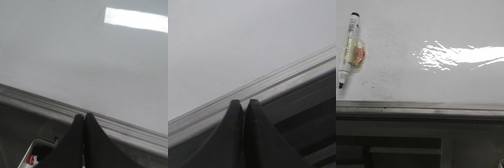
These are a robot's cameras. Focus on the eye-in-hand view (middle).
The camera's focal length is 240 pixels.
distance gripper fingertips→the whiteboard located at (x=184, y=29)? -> ~0.124 m
